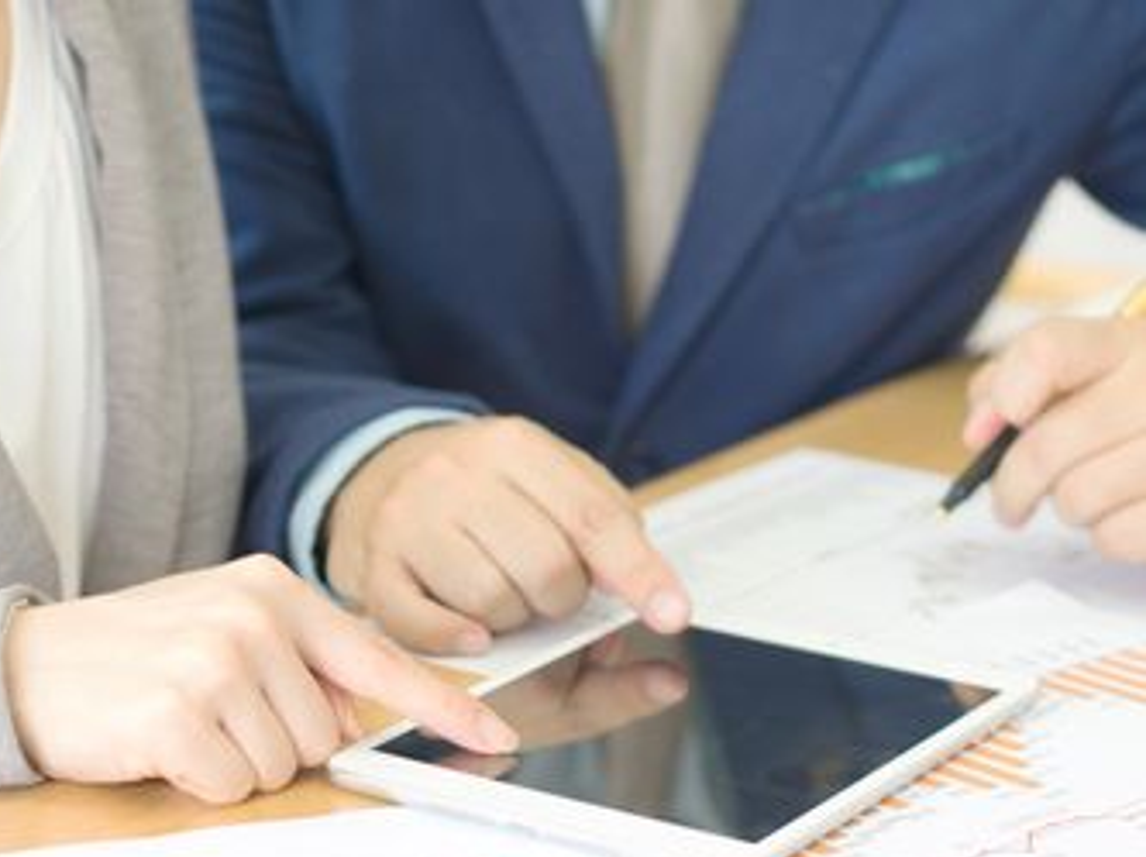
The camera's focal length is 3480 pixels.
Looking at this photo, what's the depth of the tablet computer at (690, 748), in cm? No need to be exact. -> 104
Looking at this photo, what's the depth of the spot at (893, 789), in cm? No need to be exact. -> 102
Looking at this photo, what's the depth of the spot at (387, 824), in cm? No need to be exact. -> 101
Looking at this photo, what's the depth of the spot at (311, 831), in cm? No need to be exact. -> 101
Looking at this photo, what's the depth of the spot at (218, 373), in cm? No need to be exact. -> 133
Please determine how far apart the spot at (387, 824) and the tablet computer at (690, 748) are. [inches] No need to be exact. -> 4
